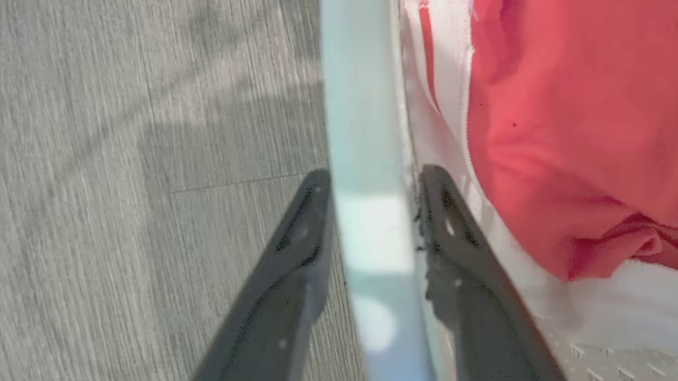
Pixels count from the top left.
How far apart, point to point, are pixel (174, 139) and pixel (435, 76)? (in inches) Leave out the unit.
5.6
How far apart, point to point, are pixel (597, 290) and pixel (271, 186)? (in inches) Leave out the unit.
6.0
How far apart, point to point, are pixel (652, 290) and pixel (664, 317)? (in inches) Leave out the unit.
0.4
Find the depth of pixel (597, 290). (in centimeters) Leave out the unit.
18.4
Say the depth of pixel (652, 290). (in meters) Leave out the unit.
0.178
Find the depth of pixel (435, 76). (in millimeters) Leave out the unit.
148
